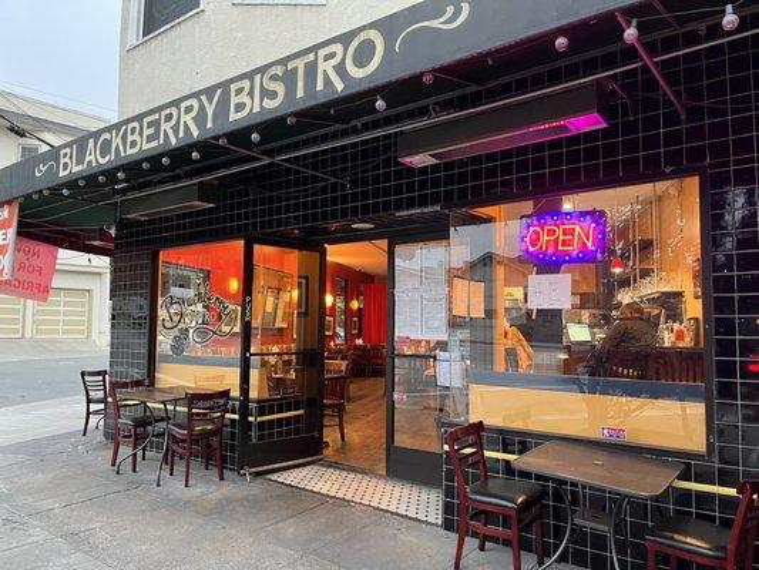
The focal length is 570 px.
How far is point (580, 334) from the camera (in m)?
4.047
